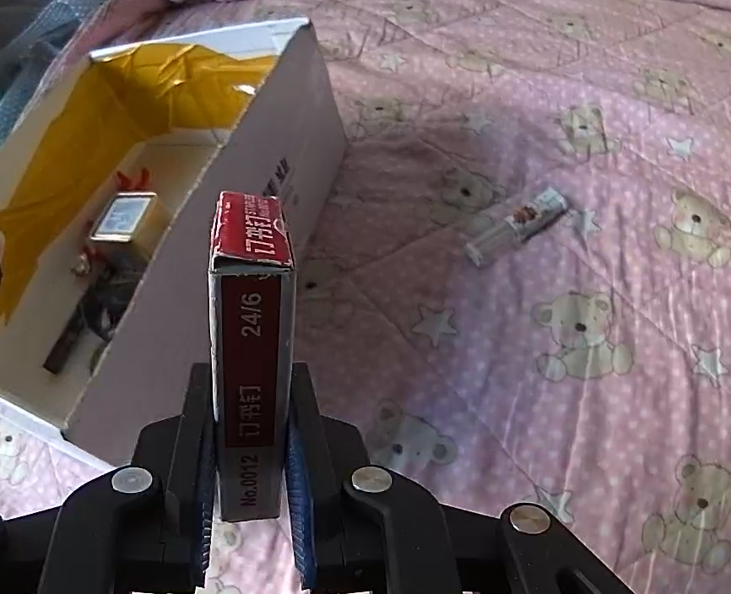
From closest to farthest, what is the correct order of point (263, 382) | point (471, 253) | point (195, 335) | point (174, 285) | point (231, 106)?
point (263, 382) → point (174, 285) → point (195, 335) → point (471, 253) → point (231, 106)

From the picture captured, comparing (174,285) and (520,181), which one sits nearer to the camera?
(174,285)

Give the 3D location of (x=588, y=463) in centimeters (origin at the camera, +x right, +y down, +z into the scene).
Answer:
(12.3, 8.9, 25.0)

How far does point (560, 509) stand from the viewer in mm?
241

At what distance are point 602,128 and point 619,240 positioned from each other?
0.378ft

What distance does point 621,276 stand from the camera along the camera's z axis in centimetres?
30.7

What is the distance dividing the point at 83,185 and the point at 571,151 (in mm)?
419

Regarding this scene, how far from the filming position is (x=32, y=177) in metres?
0.36

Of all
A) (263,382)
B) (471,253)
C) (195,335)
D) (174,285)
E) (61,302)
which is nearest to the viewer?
(263,382)

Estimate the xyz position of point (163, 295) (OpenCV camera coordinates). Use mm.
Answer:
(-89, 0, 217)

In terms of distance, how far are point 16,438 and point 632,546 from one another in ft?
1.32

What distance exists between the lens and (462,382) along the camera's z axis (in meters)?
0.29

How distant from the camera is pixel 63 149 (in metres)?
0.38

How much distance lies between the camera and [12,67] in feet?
2.00

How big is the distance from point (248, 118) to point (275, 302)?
20.8 cm

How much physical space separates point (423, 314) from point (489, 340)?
4.5cm

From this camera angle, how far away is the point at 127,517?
0.07 m

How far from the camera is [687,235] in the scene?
12.20 inches

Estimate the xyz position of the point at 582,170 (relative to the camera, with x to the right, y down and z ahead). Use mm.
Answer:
(165, -88, 356)

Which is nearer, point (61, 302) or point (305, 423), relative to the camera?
point (305, 423)

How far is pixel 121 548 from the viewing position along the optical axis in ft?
0.21

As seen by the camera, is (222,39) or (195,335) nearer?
(195,335)

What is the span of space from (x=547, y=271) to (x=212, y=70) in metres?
0.30
